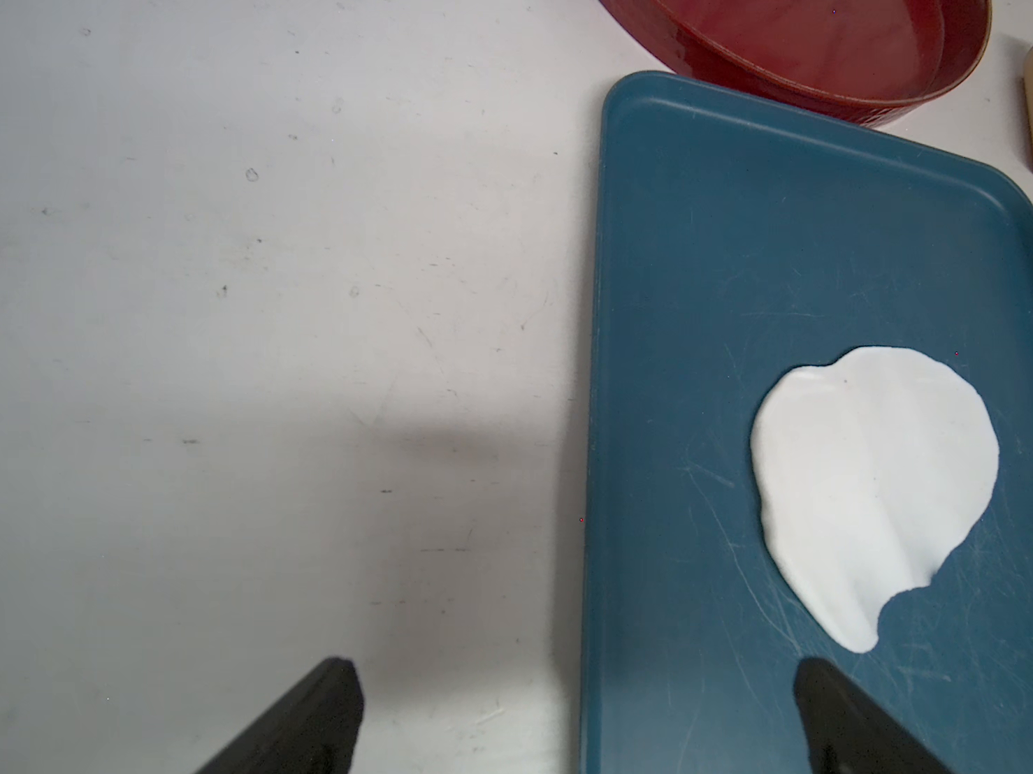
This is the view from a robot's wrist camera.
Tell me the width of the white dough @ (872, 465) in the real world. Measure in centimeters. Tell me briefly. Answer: About 10.0 centimetres.
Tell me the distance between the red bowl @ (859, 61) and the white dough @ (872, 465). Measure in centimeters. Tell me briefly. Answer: Around 24.5 centimetres.
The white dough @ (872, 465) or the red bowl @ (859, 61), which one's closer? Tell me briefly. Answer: It's the white dough.
